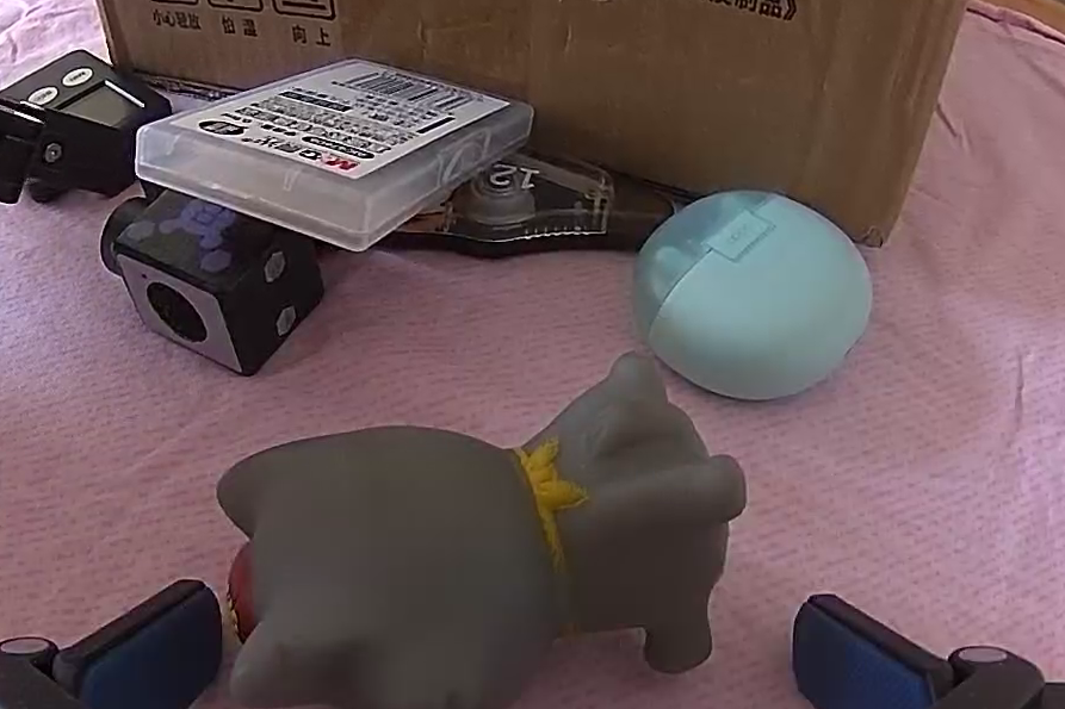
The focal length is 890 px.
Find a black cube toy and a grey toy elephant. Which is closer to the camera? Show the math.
Black cube toy: at (220, 288), depth ≈ 17.0 cm
Grey toy elephant: at (480, 552), depth ≈ 11.1 cm
Compare the depths: 11.1 < 17.0
Closer: grey toy elephant
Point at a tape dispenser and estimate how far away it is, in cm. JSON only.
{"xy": [530, 196], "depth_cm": 21.4}
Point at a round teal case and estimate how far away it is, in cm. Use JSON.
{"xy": [755, 308], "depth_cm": 17.7}
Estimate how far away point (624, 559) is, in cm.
11.6
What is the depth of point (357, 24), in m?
0.220
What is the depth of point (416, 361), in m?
0.192
